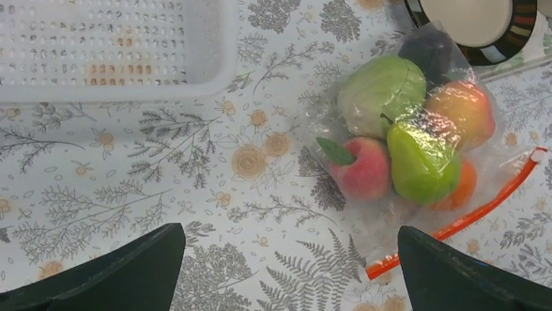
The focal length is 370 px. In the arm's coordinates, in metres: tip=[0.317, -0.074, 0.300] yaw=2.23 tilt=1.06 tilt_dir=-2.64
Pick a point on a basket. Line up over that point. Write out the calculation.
Basket: pixel (97, 30)
Where the gripper would land: (224, 243)
Gap right in the image: about -0.150 m
Gap up in the image: about 0.233 m
Image right, in the arm's axes = (cos(yaw), sin(yaw)) = (cos(2.23), sin(2.23)) = (-0.612, 0.790)
Image up, in the arm's axes = (-sin(yaw), cos(yaw)) = (-0.790, -0.612)
Move = gap right * image right + gap up * image up = -0.150 * (-0.612, 0.790) + 0.233 * (-0.790, -0.612) = (-0.092, -0.261) m
New position = tip + move = (0.317, -0.074) + (-0.092, -0.261) = (0.225, -0.335) m
Length of the move = sqrt((-0.092)^2 + (-0.261)^2) = 0.277 m
Lined up to begin with (within 0.02 m)? 0.277 >= 0.02, so no
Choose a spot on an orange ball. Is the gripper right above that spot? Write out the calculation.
Orange ball: pixel (462, 201)
Where the gripper would land: (224, 243)
Gap right in the image: about 0.276 m
Gap up in the image: about 0.051 m
Image right, in the arm's axes = (cos(yaw), sin(yaw)) = (cos(2.23), sin(2.23)) = (-0.612, 0.790)
Image up, in the arm's axes = (-sin(yaw), cos(yaw)) = (-0.790, -0.612)
Move = gap right * image right + gap up * image up = 0.276 * (-0.612, 0.790) + 0.051 * (-0.790, -0.612) = (-0.209, 0.187) m
New position = tip + move = (0.317, -0.074) + (-0.209, 0.187) = (0.108, 0.113) m
Length of the move = sqrt((-0.209)^2 + 0.187^2) = 0.280 m
Lined up (within 0.02 m)? 0.280 >= 0.02, so no
